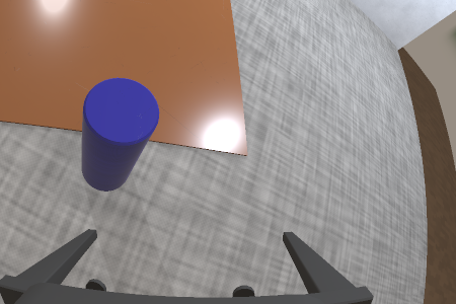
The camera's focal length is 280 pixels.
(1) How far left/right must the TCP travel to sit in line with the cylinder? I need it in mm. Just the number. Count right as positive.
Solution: -31
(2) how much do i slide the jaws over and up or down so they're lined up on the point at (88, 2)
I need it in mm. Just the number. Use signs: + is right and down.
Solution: [-113, -166]
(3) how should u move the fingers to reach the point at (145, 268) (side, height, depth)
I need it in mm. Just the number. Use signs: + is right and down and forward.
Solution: [-36, 54, 59]
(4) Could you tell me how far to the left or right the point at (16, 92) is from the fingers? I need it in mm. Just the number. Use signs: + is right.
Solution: -139
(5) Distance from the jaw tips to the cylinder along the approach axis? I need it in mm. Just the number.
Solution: 12
